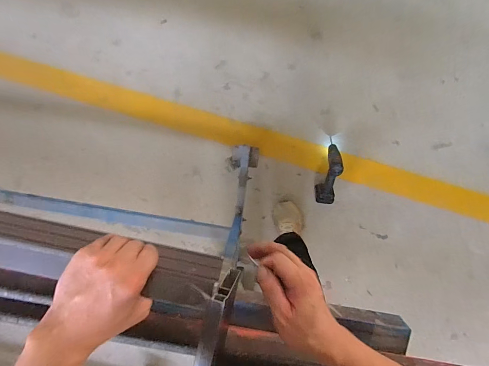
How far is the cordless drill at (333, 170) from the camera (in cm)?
117.0
